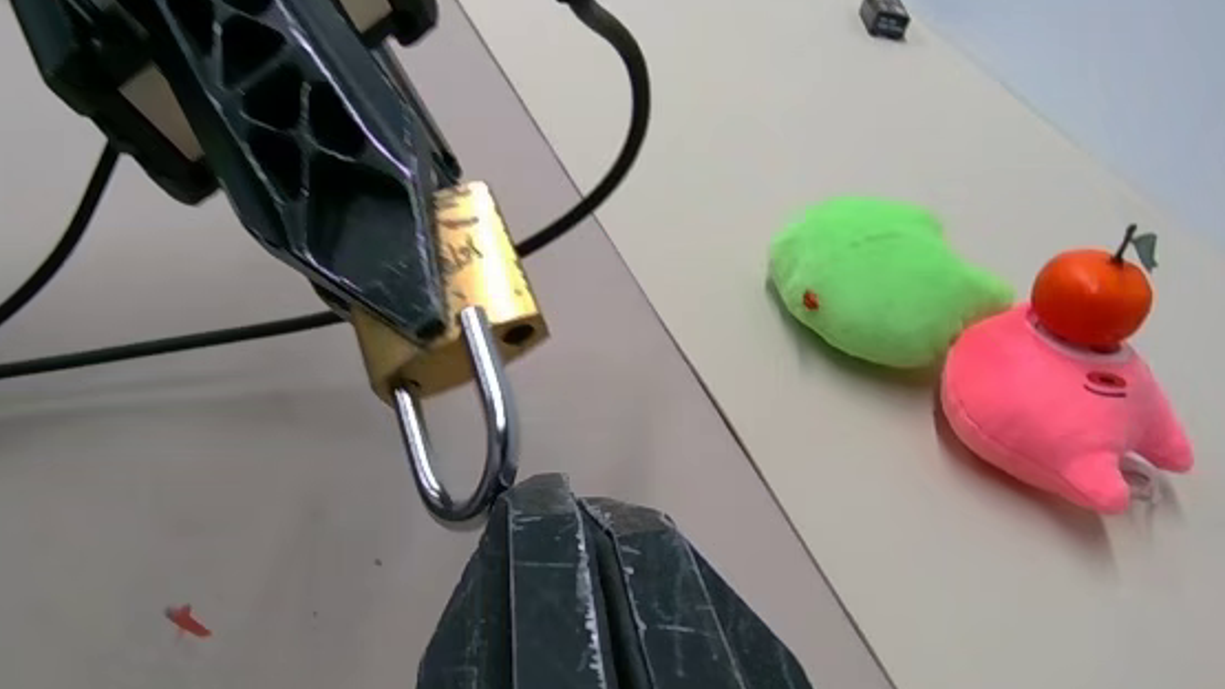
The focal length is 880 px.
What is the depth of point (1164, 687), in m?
0.31
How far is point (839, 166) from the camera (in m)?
0.52
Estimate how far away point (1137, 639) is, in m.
0.32
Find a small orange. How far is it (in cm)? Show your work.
Location: (1095, 297)
Edge pixels: (1054, 256), (1132, 334)
Size in the image = √((1132 − 1054)² + (334 − 256)²) = 110 px
Actual size ≈ 4.2 cm
Distance from the camera = focal length × actual size ÷ size in the image = 880 × 4.2 ÷ 110 = 33.6 cm
